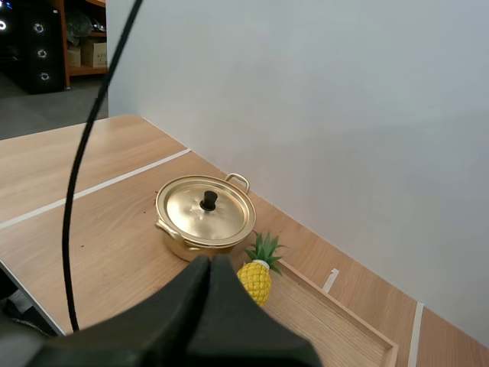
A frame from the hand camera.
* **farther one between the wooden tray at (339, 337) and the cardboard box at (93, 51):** The cardboard box
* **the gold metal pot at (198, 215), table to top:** 0.097m
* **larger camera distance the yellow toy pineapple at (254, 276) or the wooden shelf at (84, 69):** The wooden shelf
